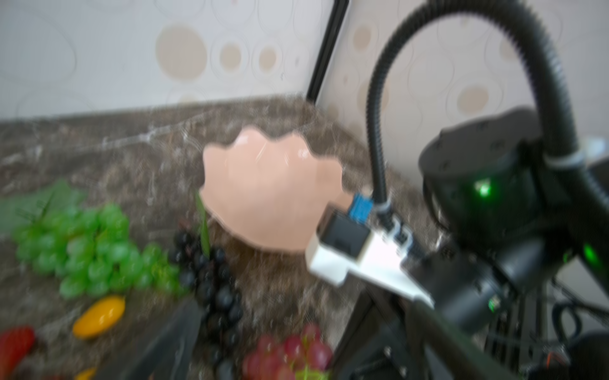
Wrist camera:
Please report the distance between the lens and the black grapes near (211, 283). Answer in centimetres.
roughly 22.8 cm
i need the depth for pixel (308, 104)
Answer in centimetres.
roughly 70.5 cm
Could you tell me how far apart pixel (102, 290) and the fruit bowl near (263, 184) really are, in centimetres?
roughly 24.7 cm
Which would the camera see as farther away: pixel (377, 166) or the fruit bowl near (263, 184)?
the fruit bowl near (263, 184)
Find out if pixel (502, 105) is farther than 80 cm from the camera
no
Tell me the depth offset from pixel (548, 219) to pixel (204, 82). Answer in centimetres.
roughly 39.2 cm
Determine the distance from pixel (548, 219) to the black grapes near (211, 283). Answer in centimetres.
roughly 28.0 cm
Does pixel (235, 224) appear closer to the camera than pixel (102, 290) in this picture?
no
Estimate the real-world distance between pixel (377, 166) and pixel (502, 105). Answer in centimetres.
roughly 50.6 cm
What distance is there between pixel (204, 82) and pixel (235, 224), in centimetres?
roughly 40.2 cm
